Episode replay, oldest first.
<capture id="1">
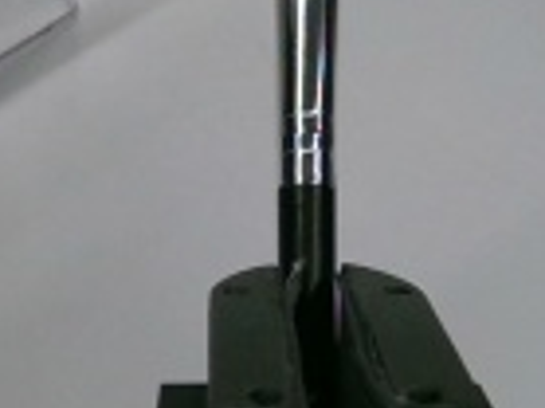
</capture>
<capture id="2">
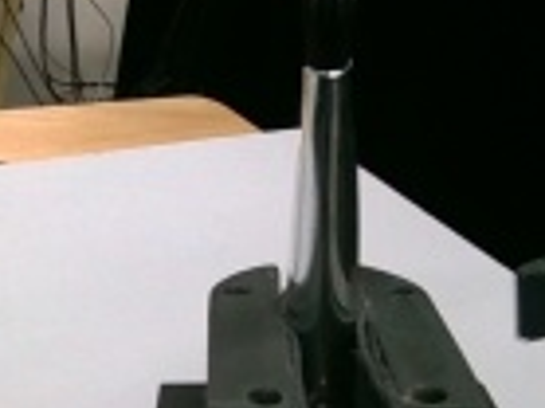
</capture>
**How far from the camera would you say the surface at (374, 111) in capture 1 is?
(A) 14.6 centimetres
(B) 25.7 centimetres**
B

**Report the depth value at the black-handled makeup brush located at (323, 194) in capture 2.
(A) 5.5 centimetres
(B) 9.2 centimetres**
B

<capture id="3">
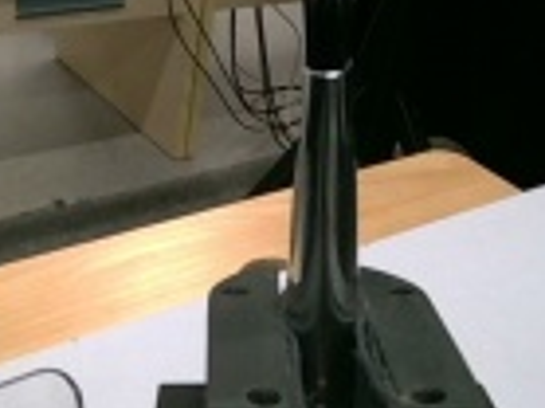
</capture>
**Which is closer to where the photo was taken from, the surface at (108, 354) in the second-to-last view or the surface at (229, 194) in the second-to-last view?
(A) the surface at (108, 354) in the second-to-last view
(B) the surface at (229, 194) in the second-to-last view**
A

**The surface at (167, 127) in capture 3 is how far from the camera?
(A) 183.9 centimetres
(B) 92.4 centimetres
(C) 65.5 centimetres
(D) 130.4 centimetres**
A

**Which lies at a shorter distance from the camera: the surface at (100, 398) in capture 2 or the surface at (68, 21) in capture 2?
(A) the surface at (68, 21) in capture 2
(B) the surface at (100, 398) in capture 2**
B

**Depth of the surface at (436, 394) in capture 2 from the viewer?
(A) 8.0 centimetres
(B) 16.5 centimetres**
A

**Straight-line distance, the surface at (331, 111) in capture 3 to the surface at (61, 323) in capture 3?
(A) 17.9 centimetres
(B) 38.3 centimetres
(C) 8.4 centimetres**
B

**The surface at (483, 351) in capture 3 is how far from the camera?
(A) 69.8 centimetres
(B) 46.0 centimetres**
B

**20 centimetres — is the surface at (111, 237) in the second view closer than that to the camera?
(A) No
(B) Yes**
A

